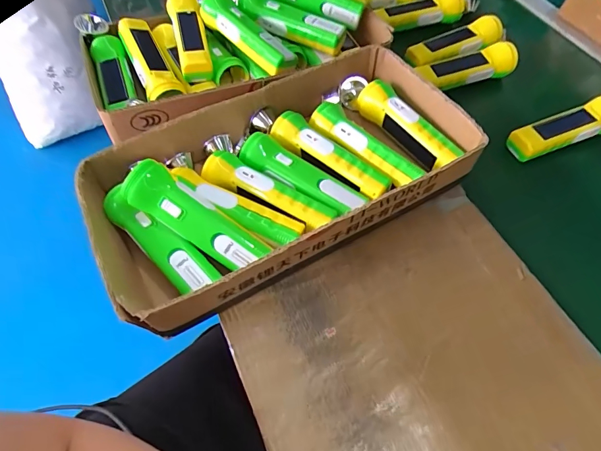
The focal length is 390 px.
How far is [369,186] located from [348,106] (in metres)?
0.15

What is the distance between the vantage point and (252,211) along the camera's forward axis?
429mm

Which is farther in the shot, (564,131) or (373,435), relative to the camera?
(564,131)

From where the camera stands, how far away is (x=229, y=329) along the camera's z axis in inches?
16.11

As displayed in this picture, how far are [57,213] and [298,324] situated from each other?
60.01 inches

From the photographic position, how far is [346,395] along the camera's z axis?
0.38 m

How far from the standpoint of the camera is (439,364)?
0.39 meters

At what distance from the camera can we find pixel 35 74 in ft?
4.18

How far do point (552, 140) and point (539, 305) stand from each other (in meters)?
0.25

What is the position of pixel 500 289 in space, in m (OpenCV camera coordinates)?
(0.219, 0.070, 0.432)

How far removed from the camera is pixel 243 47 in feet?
1.83

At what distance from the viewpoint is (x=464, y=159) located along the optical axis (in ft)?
1.43

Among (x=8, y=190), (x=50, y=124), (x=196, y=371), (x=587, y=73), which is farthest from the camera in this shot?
(x=8, y=190)

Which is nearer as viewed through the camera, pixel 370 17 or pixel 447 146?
pixel 447 146

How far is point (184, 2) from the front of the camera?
600 mm

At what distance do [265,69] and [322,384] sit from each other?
418 mm

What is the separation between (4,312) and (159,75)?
5.468 feet

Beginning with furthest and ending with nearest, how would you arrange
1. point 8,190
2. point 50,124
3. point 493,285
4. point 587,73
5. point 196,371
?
point 8,190 → point 50,124 → point 587,73 → point 196,371 → point 493,285

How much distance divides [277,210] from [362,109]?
0.699 ft

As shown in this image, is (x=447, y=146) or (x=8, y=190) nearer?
(x=447, y=146)

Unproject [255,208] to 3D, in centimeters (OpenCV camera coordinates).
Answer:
(-4.9, -1.8, 43.1)

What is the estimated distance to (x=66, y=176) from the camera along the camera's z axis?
1.48 metres

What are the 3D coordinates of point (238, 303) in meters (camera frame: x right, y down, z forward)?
(-0.066, 0.083, 0.419)
